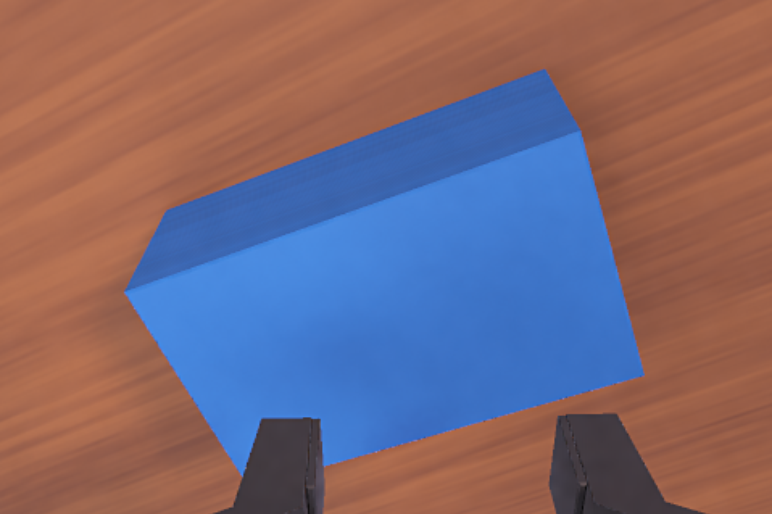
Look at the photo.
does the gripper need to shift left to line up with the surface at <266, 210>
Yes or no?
Yes
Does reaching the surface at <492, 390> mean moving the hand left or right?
right
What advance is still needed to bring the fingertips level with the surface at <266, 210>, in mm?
60 mm in the pointing direction.
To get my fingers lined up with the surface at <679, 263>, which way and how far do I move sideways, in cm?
7.1 cm to the right to line up with the surface at <679, 263>.
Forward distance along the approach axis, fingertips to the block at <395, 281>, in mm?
Still 42 mm.
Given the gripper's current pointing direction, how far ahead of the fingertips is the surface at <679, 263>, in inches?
Around 3.3 in forward.
